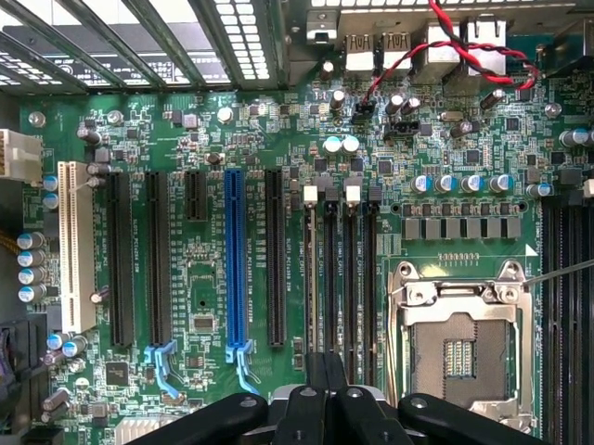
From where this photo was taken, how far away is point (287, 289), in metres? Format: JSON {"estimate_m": 0.193}
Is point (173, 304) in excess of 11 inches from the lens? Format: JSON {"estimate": false}
